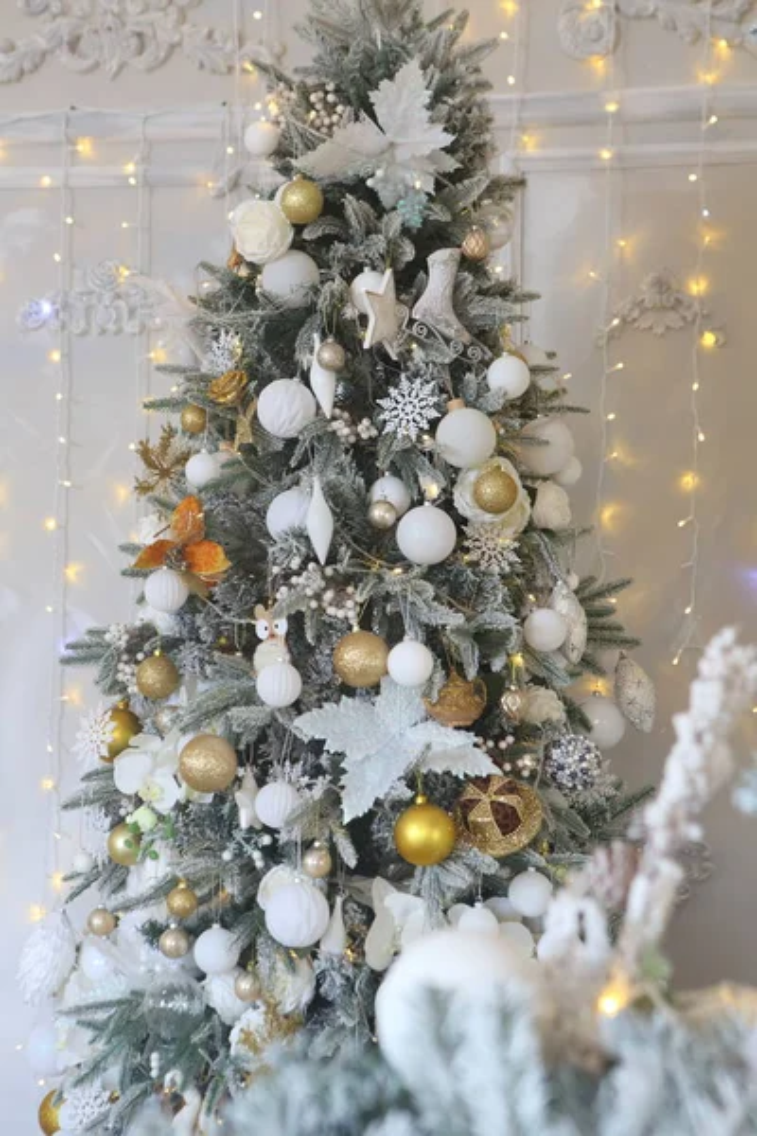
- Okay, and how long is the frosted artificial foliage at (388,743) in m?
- about 0.24 m
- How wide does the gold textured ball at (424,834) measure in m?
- about 0.07 m
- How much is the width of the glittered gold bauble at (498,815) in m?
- about 0.10 m
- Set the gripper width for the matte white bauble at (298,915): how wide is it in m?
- about 0.08 m
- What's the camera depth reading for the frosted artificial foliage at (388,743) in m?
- about 1.73 m
